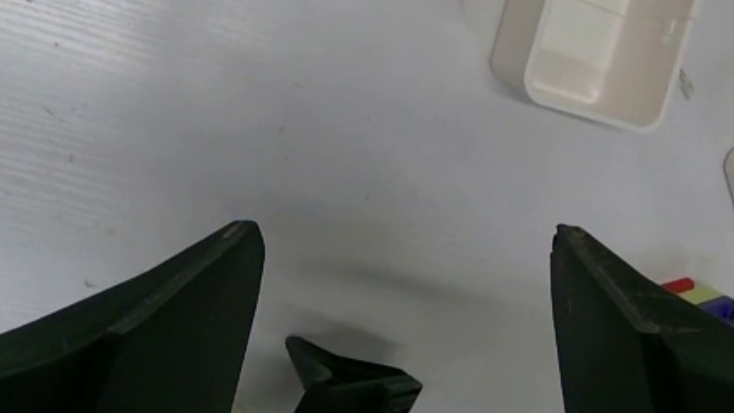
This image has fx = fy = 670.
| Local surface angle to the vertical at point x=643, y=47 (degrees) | 3 |
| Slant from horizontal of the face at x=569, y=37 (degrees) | 2 |
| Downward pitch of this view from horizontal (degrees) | 69 |
